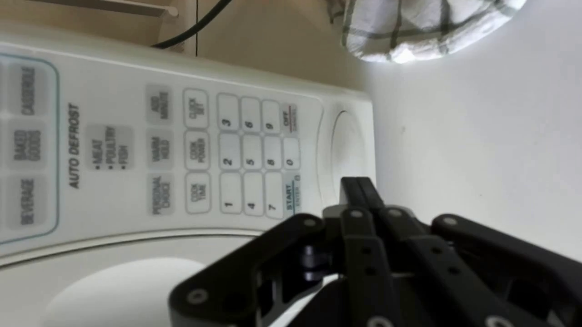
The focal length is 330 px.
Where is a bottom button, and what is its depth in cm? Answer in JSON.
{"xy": [273, 180], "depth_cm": 17.5}
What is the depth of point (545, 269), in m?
0.095
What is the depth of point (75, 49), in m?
0.125
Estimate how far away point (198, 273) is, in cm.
9.4
